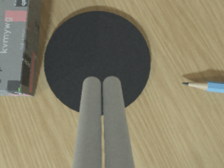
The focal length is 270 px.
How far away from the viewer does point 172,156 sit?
0.715 ft

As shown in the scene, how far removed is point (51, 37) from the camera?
220mm

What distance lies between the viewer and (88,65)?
219 millimetres

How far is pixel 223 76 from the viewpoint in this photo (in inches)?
8.96

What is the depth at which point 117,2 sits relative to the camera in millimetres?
231

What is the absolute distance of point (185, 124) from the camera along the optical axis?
0.22m

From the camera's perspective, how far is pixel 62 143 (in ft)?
0.70

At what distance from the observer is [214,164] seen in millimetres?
219
